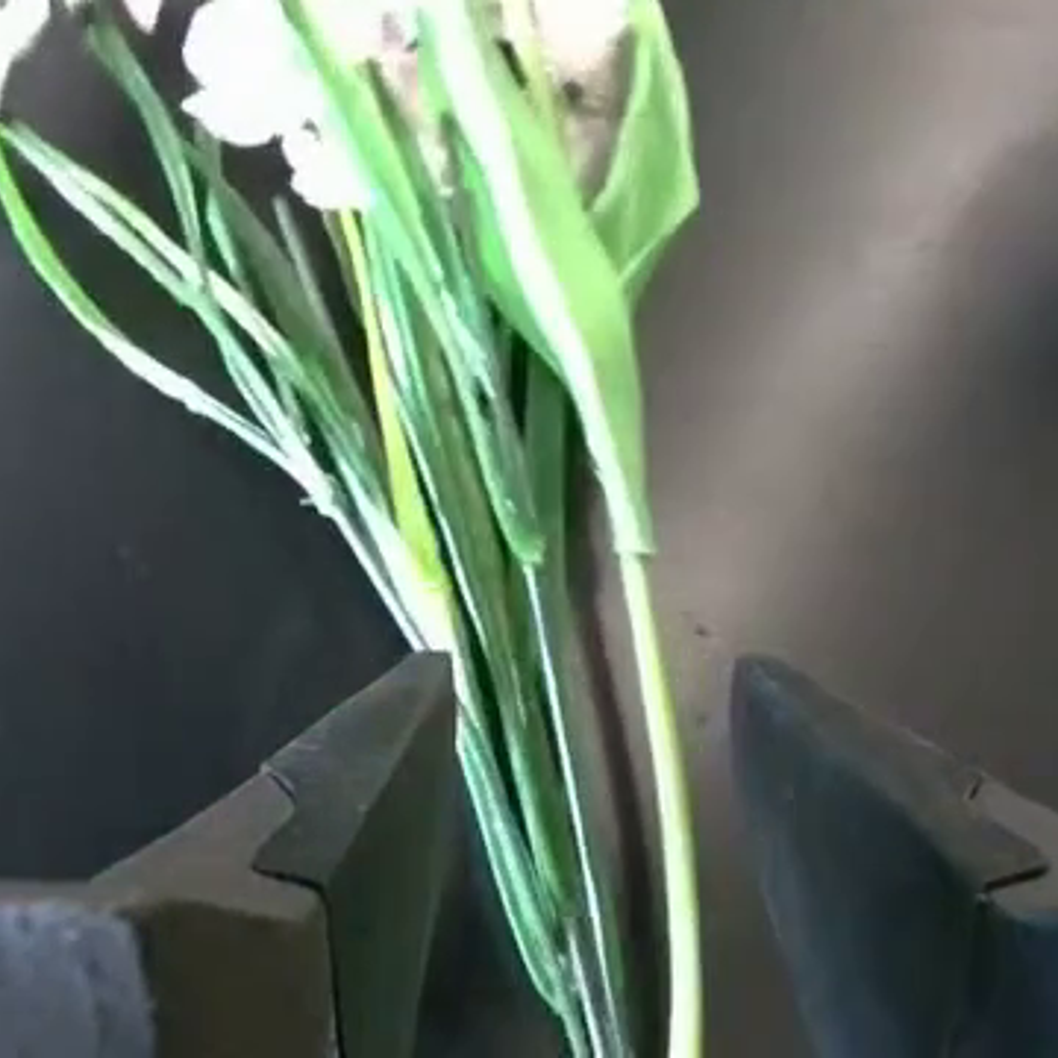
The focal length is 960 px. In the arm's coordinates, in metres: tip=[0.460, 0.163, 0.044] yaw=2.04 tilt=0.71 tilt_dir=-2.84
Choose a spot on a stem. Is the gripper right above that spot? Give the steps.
Stem: pixel (650, 680)
Spot straight below the gripper: (555, 743)
Gap right in the image: about 0.014 m
Gap up in the image: about 0.011 m
Image right, in the arm's axes = (cos(yaw), sin(yaw)) = (cos(2.04), sin(2.04)) = (-0.452, 0.892)
Image up, in the arm's axes = (-sin(yaw), cos(yaw)) = (-0.892, -0.452)
Move = gap right * image right + gap up * image up = 0.014 * (-0.452, 0.892) + 0.011 * (-0.892, -0.452) = (-0.016, 0.008) m
Target = tip + move = (0.460, 0.163) + (-0.016, 0.008) = (0.444, 0.171) m
Distance to move = sqrt((-0.016)^2 + 0.008^2) = 0.018 m
Lined up (within 0.02 m)? 0.018 < 0.02, so yes
